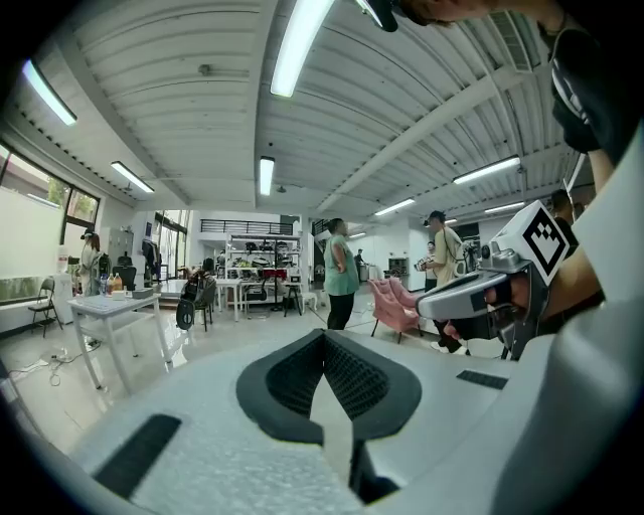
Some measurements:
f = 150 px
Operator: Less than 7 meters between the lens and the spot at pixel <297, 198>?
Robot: yes
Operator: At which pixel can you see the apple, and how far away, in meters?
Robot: I can't tell, because I don't see any apple.
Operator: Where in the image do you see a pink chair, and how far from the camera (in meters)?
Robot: <393, 305>, 1.78 meters
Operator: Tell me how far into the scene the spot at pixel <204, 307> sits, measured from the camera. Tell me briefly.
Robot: That's 2.01 meters.
